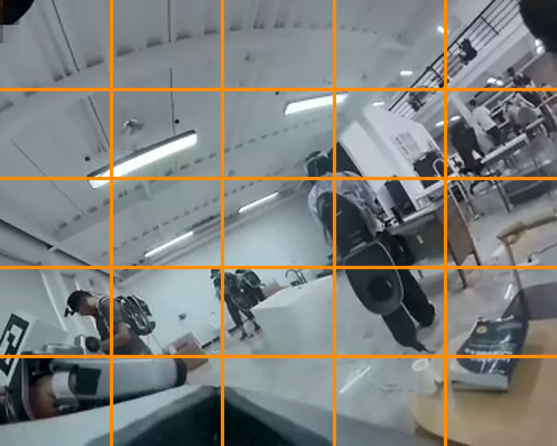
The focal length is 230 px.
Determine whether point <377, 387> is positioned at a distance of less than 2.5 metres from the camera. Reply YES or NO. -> YES
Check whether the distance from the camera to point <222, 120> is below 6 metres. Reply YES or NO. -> YES
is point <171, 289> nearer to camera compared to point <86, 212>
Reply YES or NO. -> NO
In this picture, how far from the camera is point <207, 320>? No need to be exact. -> The camera is 4.7 metres from point <207, 320>.
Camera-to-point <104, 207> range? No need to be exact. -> About 2.7 metres.
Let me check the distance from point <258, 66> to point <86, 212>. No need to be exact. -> I'd say 2.8 metres.
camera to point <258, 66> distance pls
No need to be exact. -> Looks like 2.4 metres.
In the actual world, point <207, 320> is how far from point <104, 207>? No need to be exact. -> Approximately 3.3 metres.
